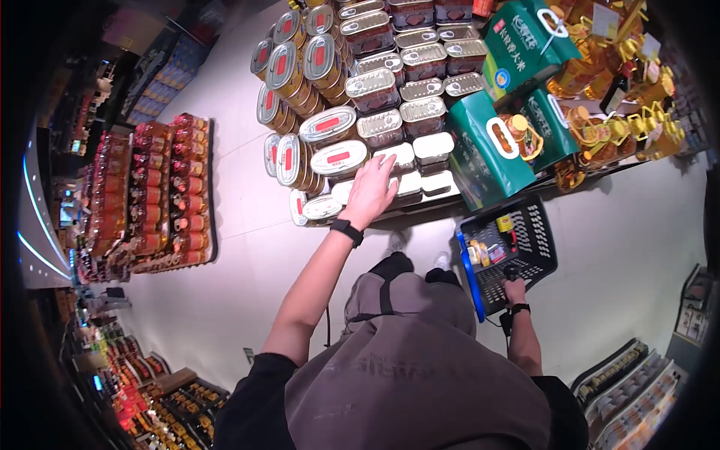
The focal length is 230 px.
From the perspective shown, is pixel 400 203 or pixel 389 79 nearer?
pixel 389 79

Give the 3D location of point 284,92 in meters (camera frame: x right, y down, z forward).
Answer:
(-0.174, -0.260, 0.386)

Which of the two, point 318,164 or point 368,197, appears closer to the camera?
point 368,197

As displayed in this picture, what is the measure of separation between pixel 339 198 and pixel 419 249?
88.7 cm

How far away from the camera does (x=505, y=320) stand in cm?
52.8

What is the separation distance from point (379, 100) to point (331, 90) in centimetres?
10.6

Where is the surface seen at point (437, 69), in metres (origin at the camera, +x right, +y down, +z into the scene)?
(0.149, -0.341, 0.415)

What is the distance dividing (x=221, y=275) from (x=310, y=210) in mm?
1684

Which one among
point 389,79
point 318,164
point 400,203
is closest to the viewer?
point 389,79

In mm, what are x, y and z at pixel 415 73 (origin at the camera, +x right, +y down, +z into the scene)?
(96, -324, 420)

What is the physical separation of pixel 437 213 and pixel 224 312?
2.13 m

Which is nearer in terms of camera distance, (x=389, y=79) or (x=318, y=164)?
(x=389, y=79)

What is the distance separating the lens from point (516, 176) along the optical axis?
417mm

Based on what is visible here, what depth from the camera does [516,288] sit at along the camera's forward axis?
0.58 m

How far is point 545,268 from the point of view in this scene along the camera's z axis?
851 millimetres

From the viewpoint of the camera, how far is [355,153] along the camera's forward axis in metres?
0.55

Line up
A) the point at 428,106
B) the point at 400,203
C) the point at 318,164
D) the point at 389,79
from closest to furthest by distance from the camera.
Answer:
the point at 389,79
the point at 428,106
the point at 318,164
the point at 400,203

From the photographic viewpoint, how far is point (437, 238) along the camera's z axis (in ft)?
4.51

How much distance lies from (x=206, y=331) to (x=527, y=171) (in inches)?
117.37

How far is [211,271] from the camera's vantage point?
1806 mm

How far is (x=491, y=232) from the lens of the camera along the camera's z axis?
1274 millimetres

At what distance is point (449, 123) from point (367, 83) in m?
0.22

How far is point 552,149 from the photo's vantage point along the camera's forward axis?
415 millimetres
